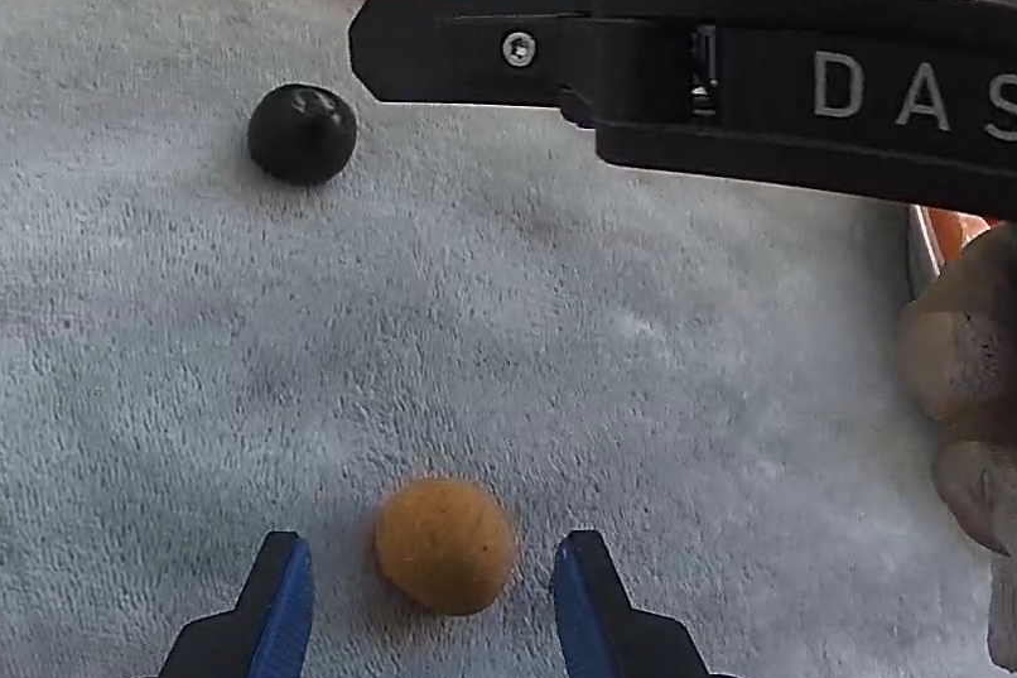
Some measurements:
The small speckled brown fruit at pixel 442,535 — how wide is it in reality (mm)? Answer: About 26 mm, judging by the image.
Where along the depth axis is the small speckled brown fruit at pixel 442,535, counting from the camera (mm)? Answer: 137 mm.
